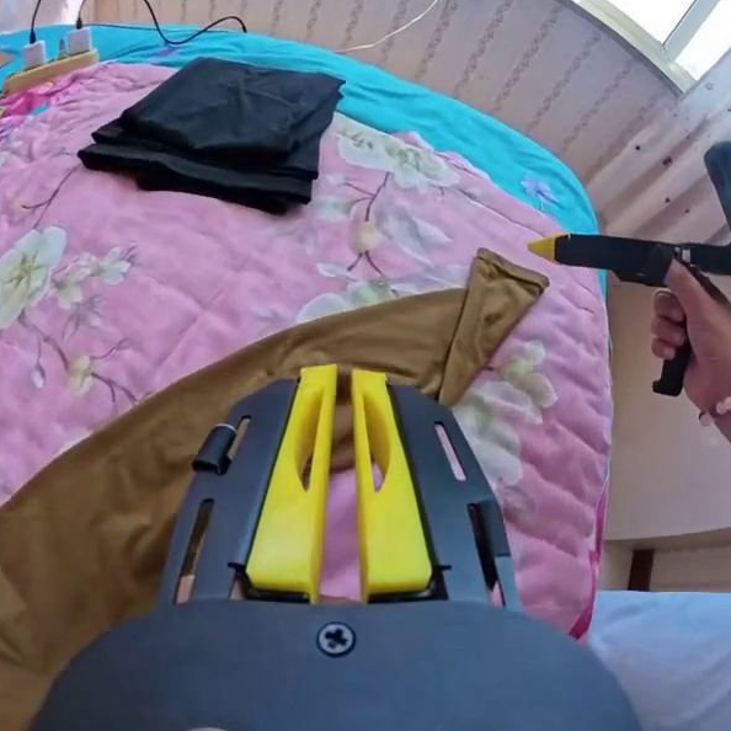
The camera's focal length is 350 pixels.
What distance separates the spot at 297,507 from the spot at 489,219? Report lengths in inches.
About 16.0in.

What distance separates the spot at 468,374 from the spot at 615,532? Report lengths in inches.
About 46.3in.

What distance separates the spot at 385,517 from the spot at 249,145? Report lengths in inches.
About 14.1in.

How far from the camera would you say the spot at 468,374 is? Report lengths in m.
About 0.281m.

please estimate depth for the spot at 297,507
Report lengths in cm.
About 7.3cm.

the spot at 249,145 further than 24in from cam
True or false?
False.

